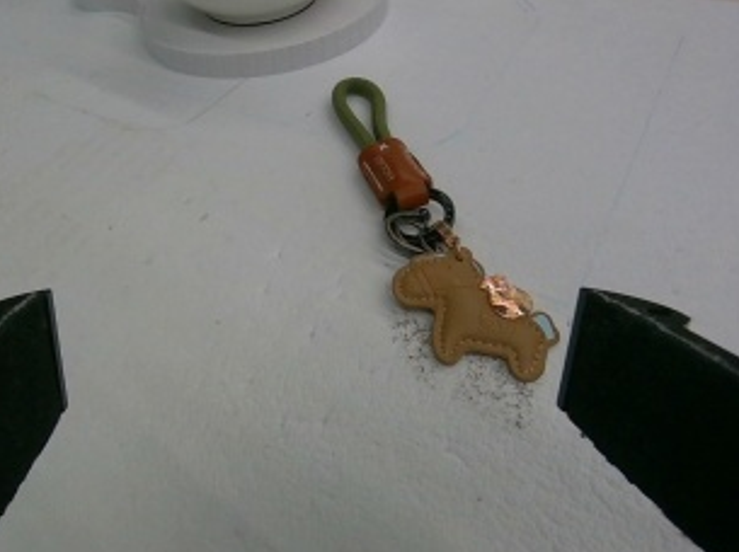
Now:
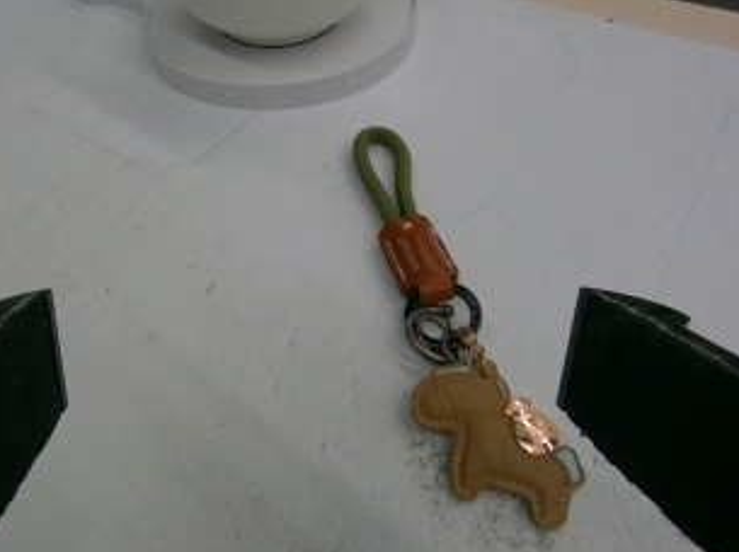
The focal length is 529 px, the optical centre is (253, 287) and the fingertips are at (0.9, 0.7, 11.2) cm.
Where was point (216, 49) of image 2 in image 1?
[206, 31]
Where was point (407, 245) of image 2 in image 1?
[382, 161]
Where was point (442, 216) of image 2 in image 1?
[417, 144]
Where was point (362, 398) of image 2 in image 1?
[348, 291]
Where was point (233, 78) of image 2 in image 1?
[221, 50]
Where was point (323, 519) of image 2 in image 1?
[315, 389]
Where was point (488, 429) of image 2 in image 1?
[465, 302]
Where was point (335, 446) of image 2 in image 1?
[324, 332]
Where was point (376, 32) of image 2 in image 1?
[352, 3]
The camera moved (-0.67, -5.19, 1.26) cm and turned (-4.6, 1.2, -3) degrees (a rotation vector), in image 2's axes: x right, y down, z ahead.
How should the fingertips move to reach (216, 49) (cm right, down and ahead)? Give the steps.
In image 1: (206, 31)
Lens distortion: small
With the camera's turn undone = (206, 31) rotated by (4.6, -1.2, 3) degrees = (208, -27)
Disparity in y = -27 - 49 = -76 px
Pixels from centre = -27 - 287 = -314 px
Depth = (focal length * move down - pixels from centre * move ahead) / disparity = (529 * (-5.19) - (-314) * 1.26) / (-76) = (-2745.51 - (-395.64)) / (-76) = -2349.87 / (-76) = 30.9 cm
Right of the camera = (x - centre x) * depth / focal length = (216 - 253) * 30.9 / 529 = -2.2 cm
Down from the camera = (y - centre y) * depth / focal length = (49 - 287) * 30.9 / 529 = -13.9 cm
From the fingertips = (right, down, depth) - fingertips = (-2.2, -13.9, 30.9) - (0.9, 0.7, 11.2) = (-3.1, -14.6, 19.7) cm
Is that point where the fingertips would close? no
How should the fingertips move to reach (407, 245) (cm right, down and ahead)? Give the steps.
In image 1: (382, 161)
Lens distortion: small
With the camera's turn undone = (382, 161) rotated by (4.6, -1.2, 3) degrees = (381, 123)
Disparity in y = 123 - 245 = -122 px
Pixels from centre = 123 - 287 = -164 px
Depth = (focal length * move down - pixels from centre * move ahead) / disparity = (529 * (-5.19) - (-164) * 1.26) / (-122) = (-2745.51 - (-206.64)) / (-122) = -2538.87 / (-122) = 20.8 cm
Right of the camera = (x - centre x) * depth / focal length = (407 - 253) * 20.8 / 529 = 6.1 cm
Down from the camera = (y - centre y) * depth / focal length = (245 - 287) * 20.8 / 529 = -1.7 cm
From the fingertips = (right, down, depth) - fingertips = (6.1, -1.7, 20.8) - (0.9, 0.7, 11.2) = (5.2, -2.4, 9.6) cm
Is that point where the fingertips would close? no
